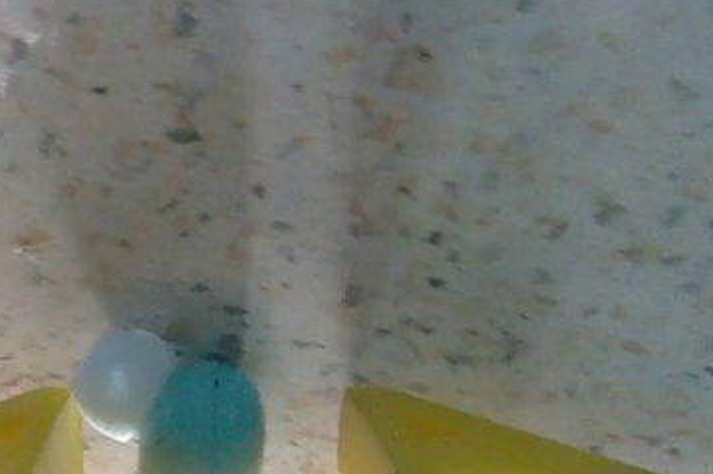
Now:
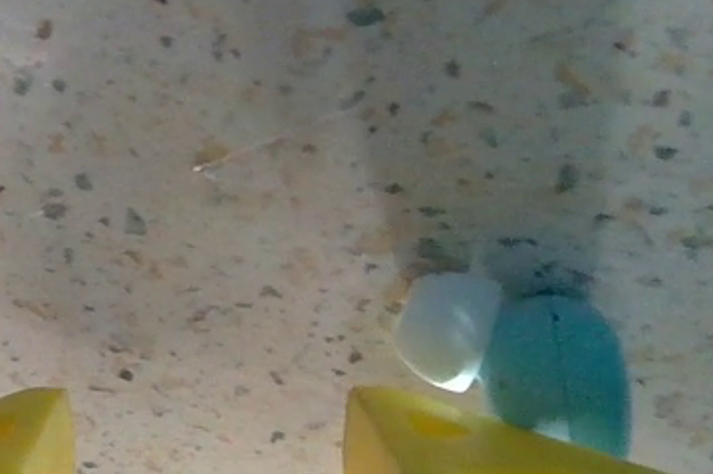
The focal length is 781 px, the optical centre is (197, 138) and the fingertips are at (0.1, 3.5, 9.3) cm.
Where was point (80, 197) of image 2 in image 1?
out of view
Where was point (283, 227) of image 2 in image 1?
[95, 309]
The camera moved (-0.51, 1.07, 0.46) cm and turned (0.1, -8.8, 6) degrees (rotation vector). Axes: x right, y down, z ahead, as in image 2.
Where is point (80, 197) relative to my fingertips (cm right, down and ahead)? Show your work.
In image 1: out of view, so can't triangulate
Depth by eye ≈ 9.0 cm
Right of the camera = (x − centre x) × depth / focal length = (80 − 197) × 9.0 / 781 = -1.3 cm
Down from the camera = (y − centre y) × depth / focal length = (197 − 138) × 9.0 / 781 = 0.7 cm
Offset = (right, down, depth) − fingertips = (-1.3, 0.7, 9.0) − (0.1, 3.5, 9.3) = (-1.4, -2.8, -0.3) cm
Between the fingers? no
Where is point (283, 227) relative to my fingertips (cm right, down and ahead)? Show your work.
In image 1: (95, 309)
Lens distortion: small
Corrected for the turn = (95, 309) rotated by (-0.1, 8.8, -6) degrees = (234, 313)
Parallax in y = 313 − 227 = 86 px
Pixels from centre = 313 − 138 = 175 px
Depth = (focal length × move down − pixels from centre × move ahead) / parallax = (781 × 1.07 − 175 × 0.46) / 86 = (835.67 − 80.5) / 86 = 755.17 / 86 = 8.8 cm
Right of the camera = (x − centre x) × depth / focal length = (283 − 197) × 8.8 / 781 = 1.0 cm
Down from the camera = (y − centre y) × depth / focal length = (227 − 138) × 8.8 / 781 = 1.0 cm
Offset = (right, down, depth) − fingertips = (1.0, 1.0, 8.8) − (0.1, 3.5, 9.3) = (0.9, -2.5, -0.5) cm
Between the fingers? no
